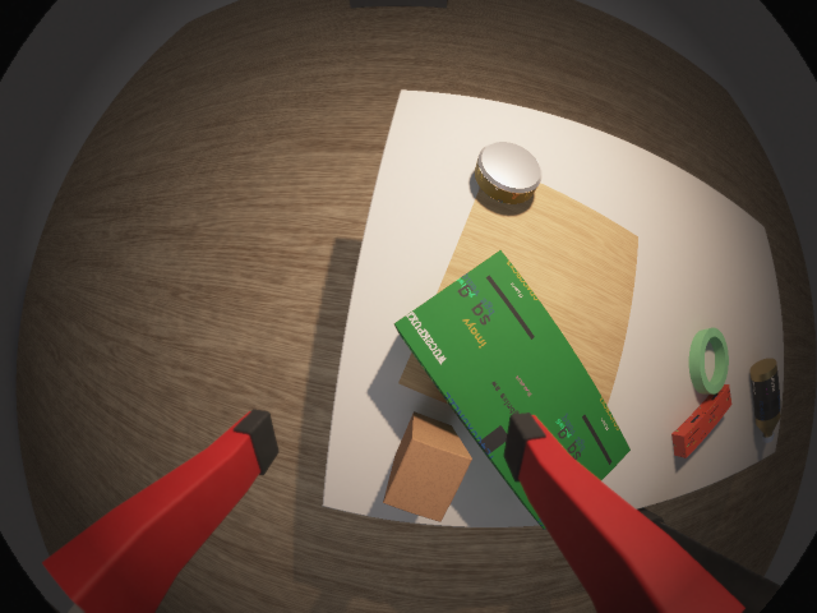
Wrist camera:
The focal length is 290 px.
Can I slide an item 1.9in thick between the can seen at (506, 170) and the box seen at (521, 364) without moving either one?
yes
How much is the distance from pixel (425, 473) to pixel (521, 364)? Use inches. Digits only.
4.8
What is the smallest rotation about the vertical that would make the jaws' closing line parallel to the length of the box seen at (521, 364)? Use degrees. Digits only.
56
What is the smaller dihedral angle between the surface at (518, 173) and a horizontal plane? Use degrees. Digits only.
0
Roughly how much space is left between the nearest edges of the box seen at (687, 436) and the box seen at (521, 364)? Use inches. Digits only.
6.0
